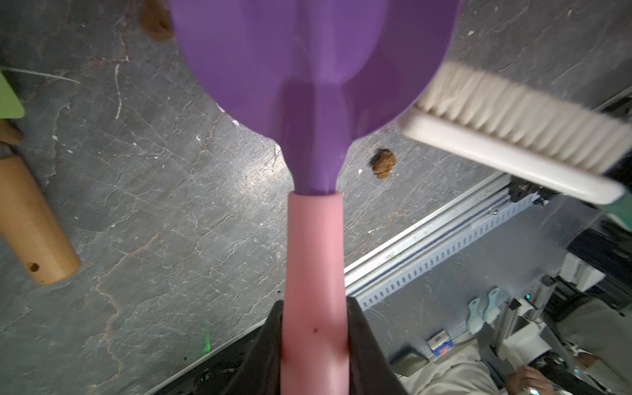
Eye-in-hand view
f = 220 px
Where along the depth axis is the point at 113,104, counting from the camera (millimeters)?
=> 141 mm
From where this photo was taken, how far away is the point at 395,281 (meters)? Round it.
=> 0.36 m
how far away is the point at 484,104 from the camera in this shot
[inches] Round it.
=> 3 in
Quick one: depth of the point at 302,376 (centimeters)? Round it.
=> 6 cm
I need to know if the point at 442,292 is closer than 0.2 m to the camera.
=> No
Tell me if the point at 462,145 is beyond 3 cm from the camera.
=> Yes
